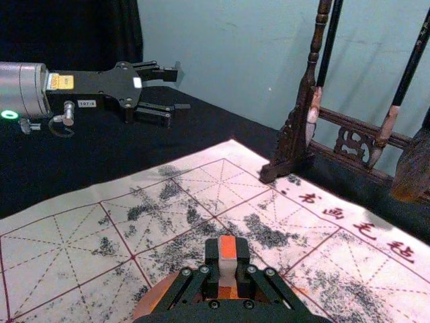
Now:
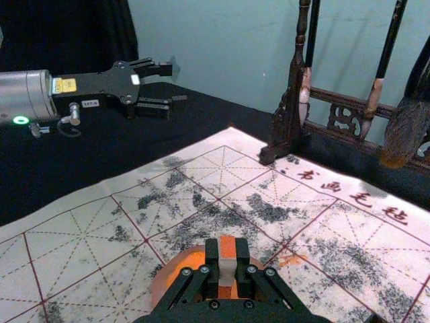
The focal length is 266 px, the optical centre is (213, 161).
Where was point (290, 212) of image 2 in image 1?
[290, 238]
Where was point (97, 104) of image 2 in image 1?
[94, 105]
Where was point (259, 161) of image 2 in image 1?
[259, 179]
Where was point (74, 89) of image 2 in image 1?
[71, 87]
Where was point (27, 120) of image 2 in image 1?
[16, 115]
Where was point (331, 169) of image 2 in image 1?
[334, 194]
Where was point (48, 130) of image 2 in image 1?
[38, 127]
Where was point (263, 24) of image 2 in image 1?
[274, 38]
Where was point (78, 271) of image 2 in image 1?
[54, 287]
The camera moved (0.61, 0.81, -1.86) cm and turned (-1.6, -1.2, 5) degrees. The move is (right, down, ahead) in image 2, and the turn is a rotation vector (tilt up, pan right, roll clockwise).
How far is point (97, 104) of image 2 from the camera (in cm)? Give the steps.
Same point in image 1: (94, 105)
Lens distortion: small
Without the rotation = (94, 105) rotated by (1.6, 1.2, -5) degrees = (95, 108)
Shift in y = 108 - 104 = 4 px, too small to triangulate
Depth by eye ≈ 30.5 cm
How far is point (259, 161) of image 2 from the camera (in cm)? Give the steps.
Same point in image 1: (259, 179)
Lens distortion: small
Without the rotation = (259, 179) rotated by (1.6, 1.2, -5) degrees = (266, 167)
Shift in x = 266 - 259 = 7 px, too small to triangulate
Depth by eye ≈ 39.0 cm
